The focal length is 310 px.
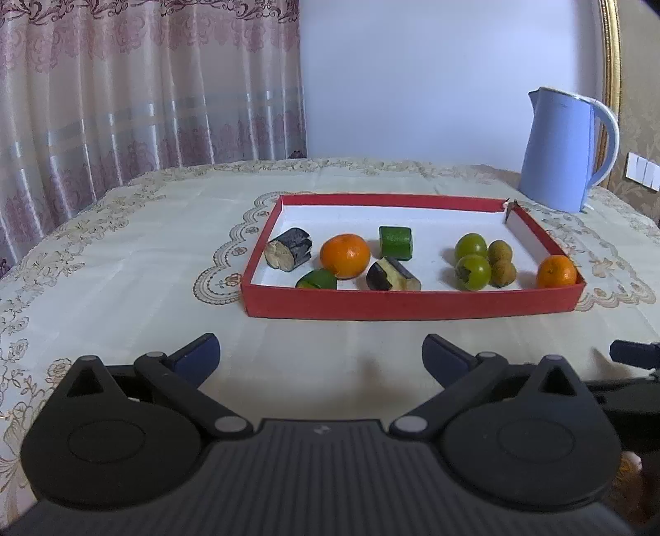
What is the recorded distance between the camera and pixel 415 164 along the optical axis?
0.64 meters

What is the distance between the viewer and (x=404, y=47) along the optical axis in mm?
934

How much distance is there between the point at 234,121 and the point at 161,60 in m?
0.36

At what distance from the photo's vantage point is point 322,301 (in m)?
0.22

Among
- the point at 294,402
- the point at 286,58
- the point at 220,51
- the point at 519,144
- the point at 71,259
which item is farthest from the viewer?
the point at 286,58

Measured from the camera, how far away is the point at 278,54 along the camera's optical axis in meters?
1.09

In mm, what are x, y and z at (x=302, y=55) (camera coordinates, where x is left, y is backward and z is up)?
(87, -1129, 901)

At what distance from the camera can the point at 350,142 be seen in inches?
49.06

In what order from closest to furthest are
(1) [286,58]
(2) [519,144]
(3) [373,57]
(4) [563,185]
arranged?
(4) [563,185] → (2) [519,144] → (3) [373,57] → (1) [286,58]

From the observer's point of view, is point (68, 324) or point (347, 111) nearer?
point (68, 324)

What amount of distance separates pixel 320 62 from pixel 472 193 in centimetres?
99.7

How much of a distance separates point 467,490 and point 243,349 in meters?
0.19

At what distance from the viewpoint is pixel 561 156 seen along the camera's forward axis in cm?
40.8

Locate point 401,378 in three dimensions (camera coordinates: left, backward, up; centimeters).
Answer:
(-5.2, -18.7, -7.7)

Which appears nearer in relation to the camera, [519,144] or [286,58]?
[519,144]

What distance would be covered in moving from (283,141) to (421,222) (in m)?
1.09

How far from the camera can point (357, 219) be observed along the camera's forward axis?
0.38m

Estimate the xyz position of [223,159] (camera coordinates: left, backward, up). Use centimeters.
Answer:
(34.3, -98.5, 35.3)

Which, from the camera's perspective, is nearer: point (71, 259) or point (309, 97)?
point (71, 259)

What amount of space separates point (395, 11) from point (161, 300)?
4.067ft

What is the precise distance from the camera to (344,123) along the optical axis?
1215 mm

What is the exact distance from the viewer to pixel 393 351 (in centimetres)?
20.7

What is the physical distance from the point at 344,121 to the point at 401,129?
252mm
